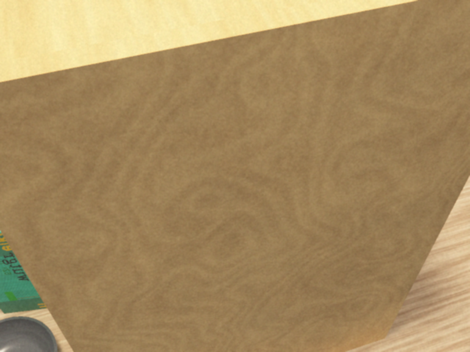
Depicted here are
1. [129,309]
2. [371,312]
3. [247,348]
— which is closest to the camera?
[129,309]

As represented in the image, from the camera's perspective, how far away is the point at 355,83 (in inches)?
10.28

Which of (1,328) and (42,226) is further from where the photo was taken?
(1,328)

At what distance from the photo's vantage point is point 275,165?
290mm

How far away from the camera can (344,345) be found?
1.809ft

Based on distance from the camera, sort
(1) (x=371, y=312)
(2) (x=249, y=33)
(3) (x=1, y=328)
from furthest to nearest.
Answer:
(3) (x=1, y=328)
(1) (x=371, y=312)
(2) (x=249, y=33)

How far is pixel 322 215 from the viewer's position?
344 millimetres

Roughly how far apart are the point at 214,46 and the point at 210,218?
119 millimetres

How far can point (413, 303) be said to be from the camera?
23.71 inches

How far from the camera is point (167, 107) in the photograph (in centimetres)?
23.5

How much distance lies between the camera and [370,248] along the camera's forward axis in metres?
0.402

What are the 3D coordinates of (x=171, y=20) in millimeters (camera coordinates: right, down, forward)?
(-27, -65, 225)

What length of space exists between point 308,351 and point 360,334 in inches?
2.22

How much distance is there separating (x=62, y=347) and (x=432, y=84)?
18.50 inches

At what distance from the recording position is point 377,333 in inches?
21.87

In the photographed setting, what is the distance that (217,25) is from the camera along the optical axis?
0.729 ft

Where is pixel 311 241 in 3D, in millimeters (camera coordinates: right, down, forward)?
(52, 45, 366)

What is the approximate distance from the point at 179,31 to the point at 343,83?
8.6 cm

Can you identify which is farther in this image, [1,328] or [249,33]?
[1,328]

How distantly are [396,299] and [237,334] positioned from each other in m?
0.159

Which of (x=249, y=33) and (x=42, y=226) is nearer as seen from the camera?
(x=249, y=33)

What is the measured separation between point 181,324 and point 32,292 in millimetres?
245

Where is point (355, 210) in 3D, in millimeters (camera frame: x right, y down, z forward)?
(79, 23, 352)
